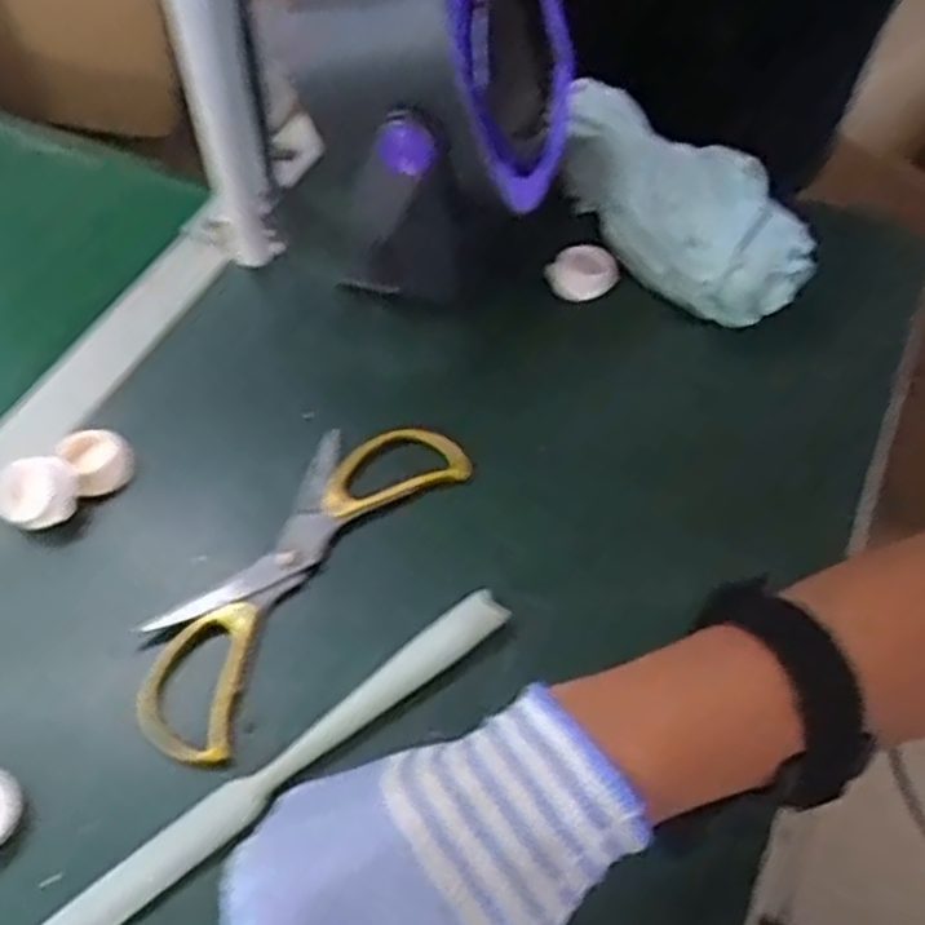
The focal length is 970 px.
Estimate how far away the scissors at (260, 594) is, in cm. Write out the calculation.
Opposite edges: (425, 429), (154, 746)
Real span across the line of sight ≈ 20.7 cm
Span in the image = √((425 − 154)² + (746 − 429)²) = 417 px
Distance from the camera = focal length × real span / span in the image = 970 × 20.7 / 417 = 48.2 cm
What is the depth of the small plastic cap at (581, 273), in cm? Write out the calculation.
Opposite edges: (543, 272), (619, 272)
Real span across the line of sight ≈ 4.8 cm
Span in the image = 619 − 543 = 76 px
Distance from the camera = focal length × real span / span in the image = 970 × 4.8 / 76 = 61.3 cm
